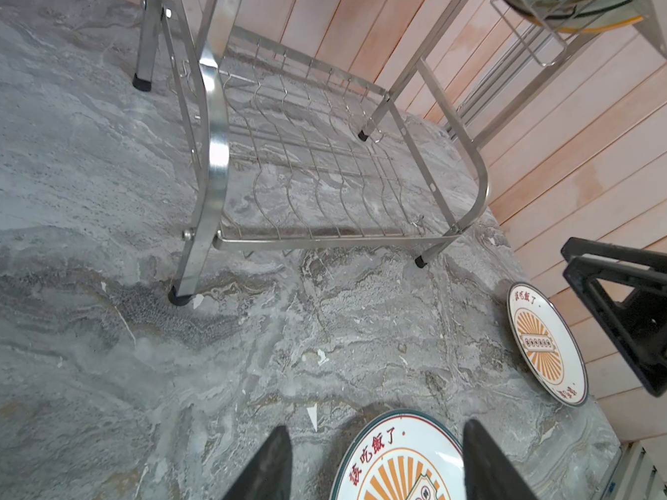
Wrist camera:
Q: Relative to my gripper, is the dish rack at (285, 131) on the left or the right? Reply in plain English.
A: Easy: left.
Q: I need the approach-axis distance from the fingertips to the dish rack at (285, 131). Report lengths in mm. A rough figure will do. Reply in plain English.
A: Approx. 396 mm.
Q: From the hand camera, give the dish rack at (285, 131)'s vertical offset from the gripper centerline. Report lengths in mm. A rough figure will do. Reply in plain English.
A: Just 16 mm up.
